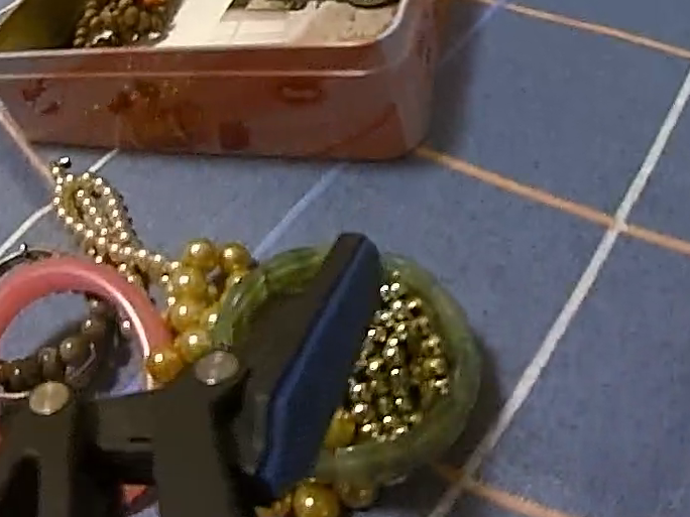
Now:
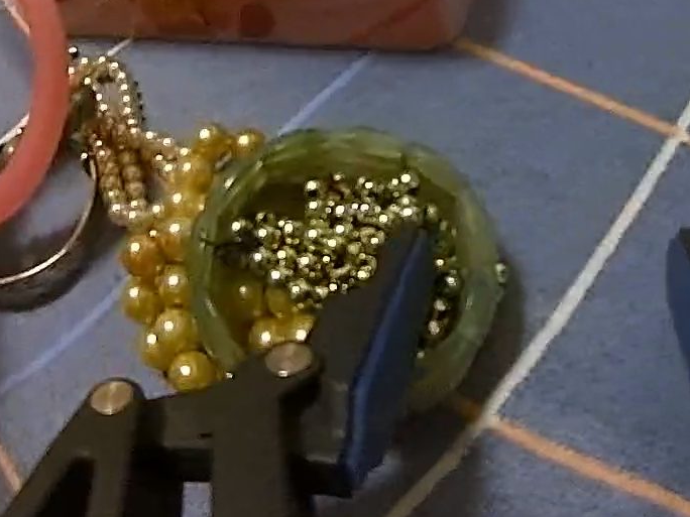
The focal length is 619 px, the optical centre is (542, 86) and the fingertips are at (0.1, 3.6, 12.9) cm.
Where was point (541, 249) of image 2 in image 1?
[503, 335]
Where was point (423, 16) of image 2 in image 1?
[385, 131]
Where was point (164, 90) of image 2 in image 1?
[154, 201]
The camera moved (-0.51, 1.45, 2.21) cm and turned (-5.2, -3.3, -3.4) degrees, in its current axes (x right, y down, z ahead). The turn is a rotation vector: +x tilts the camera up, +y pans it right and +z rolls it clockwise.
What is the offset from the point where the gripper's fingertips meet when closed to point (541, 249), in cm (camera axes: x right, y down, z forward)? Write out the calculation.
Same point in image 1: (503, 335)
Lens distortion: too large to triangulate
Depth by eye ≈ 14.3 cm
Right of the camera = (x - centre x) · depth / focal length = (541 - 542) · 14.3 / 619 = 0.0 cm
Down from the camera = (y - centre y) · depth / focal length = (249 - 86) · 14.3 / 619 = 3.8 cm
Offset = (right, down, depth) - fingertips = (0.0, 3.8, 14.3) - (0.1, 3.6, 12.9) = (-0.1, 0.2, 1.4) cm
Is that point where the fingertips would close? maybe
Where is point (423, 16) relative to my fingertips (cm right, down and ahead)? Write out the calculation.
Same point in image 1: (385, 131)
Lens distortion: small
Corrected for the turn = (385, 131) rotated by (5.2, 3.3, 3.4) degrees = (422, 66)
Parallax in y = 66 - 16 = 50 px
Pixels from centre = 66 - 86 = -20 px
Depth = (focal length · move down - pixels from centre · move ahead) / parallax = (619 · 1.45 - (-20) · 2.21) / 50 = (897.55 - (-44.2)) / 50 = 941.75 / 50 = 18.8 cm
Right of the camera = (x - centre x) · depth / focal length = (423 - 542) · 18.8 / 619 = -3.6 cm
Down from the camera = (y - centre y) · depth / focal length = (16 - 86) · 18.8 / 619 = -2.1 cm
Offset = (right, down, depth) - fingertips = (-3.6, -2.1, 18.8) - (0.1, 3.6, 12.9) = (-3.7, -5.7, 5.9) cm
Is that point where the fingertips would close? no
